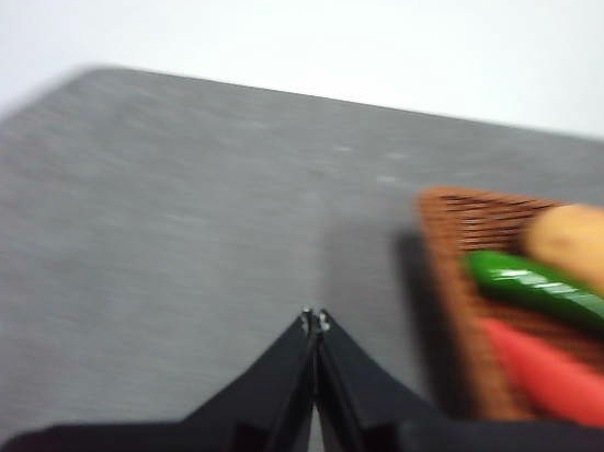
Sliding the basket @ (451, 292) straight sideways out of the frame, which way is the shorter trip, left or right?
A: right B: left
A
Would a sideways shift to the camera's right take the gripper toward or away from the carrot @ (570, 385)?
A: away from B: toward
B
